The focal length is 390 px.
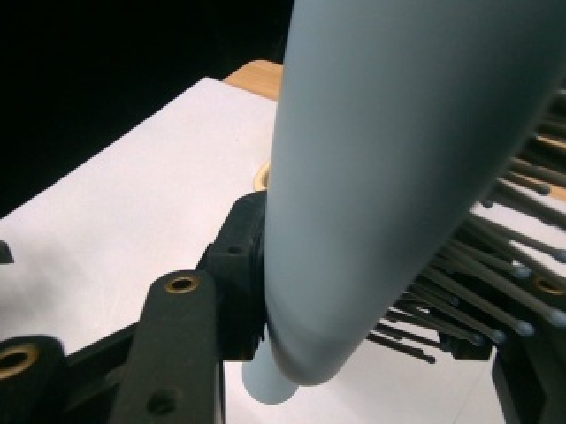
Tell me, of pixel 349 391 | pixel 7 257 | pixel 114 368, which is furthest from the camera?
pixel 7 257

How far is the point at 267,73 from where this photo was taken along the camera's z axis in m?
0.62

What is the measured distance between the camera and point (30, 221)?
47.5 cm

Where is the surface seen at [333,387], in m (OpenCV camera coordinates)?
(0.036, 0.123, 0.266)

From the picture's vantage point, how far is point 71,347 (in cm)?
34.4

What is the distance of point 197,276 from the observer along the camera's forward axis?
7.5 cm

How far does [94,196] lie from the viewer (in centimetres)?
47.6

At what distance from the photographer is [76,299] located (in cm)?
37.9

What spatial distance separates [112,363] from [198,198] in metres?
0.37

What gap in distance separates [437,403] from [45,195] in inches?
19.67

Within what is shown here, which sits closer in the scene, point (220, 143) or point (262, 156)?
point (262, 156)

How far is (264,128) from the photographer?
19.22 inches

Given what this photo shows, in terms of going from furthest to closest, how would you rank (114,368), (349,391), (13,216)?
1. (13,216)
2. (349,391)
3. (114,368)

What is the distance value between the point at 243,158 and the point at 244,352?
39.2 cm

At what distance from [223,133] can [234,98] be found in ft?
0.26

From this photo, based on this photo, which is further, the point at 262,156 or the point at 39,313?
the point at 262,156

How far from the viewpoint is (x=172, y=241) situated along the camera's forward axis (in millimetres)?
398

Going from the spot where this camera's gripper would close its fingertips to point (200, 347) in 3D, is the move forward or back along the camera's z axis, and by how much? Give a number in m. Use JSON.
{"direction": "back", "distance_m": 0.053}

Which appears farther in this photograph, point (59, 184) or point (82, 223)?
point (59, 184)

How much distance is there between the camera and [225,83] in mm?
587

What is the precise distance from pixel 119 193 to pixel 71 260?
0.10 m

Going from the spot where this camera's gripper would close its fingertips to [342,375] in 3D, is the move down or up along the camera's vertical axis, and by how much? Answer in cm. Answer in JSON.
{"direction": "down", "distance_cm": 11.0}

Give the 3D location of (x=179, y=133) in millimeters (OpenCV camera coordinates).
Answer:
(-137, -105, 525)

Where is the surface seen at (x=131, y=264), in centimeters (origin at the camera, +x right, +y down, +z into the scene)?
(-14.8, 5.1, 39.0)

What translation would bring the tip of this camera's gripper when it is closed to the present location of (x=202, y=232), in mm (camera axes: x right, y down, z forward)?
(-98, 14, 284)

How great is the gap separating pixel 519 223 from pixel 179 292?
1.063 feet

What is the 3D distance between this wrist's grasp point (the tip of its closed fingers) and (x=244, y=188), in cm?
31.8
